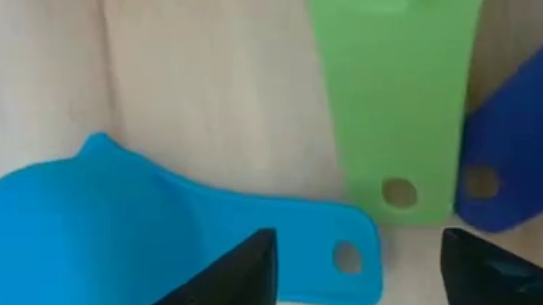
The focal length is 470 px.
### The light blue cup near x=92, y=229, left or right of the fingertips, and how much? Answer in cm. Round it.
left: 8

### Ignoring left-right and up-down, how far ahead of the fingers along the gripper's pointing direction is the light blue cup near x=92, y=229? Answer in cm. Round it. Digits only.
2

